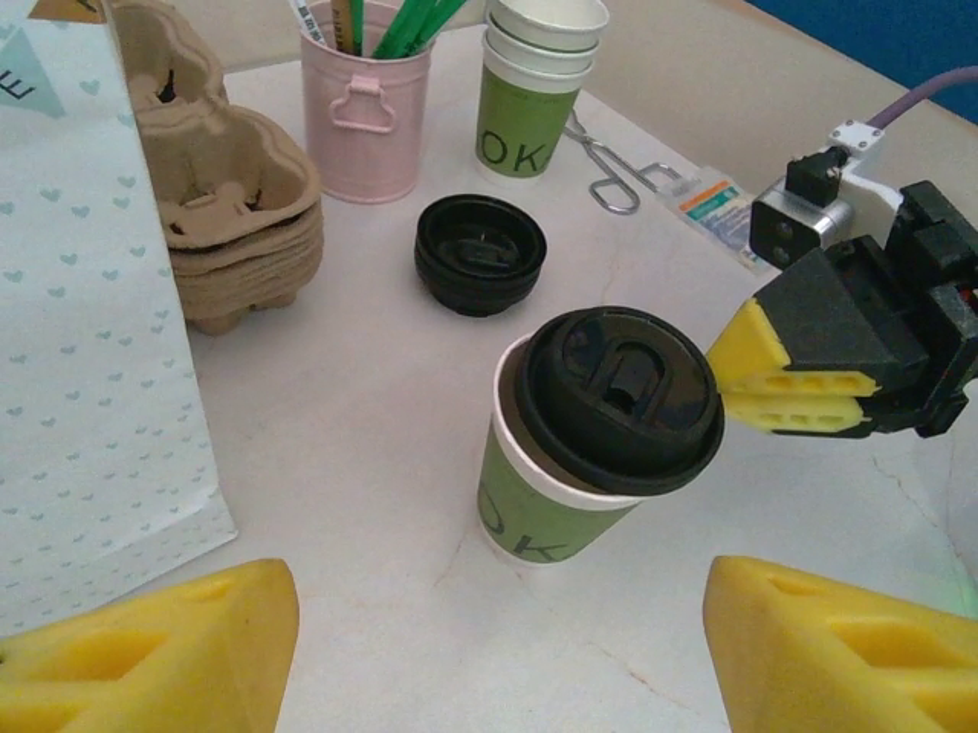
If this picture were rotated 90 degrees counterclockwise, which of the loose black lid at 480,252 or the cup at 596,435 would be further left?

the loose black lid

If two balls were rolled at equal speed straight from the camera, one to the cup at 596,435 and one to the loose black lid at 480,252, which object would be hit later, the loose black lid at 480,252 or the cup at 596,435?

the loose black lid

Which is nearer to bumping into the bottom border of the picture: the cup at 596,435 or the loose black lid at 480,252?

the cup

